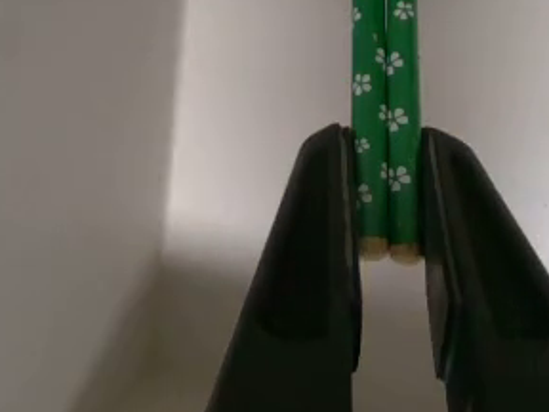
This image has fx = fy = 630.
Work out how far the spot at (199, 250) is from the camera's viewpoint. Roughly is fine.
Close to 30 cm.
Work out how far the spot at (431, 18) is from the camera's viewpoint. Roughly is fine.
Close to 25 cm.
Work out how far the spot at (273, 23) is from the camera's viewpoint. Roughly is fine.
Close to 25 cm.
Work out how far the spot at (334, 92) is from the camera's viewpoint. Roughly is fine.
Close to 26 cm.
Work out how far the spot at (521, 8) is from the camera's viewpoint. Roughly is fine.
Close to 24 cm.
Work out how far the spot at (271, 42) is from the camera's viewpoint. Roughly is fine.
Close to 26 cm.
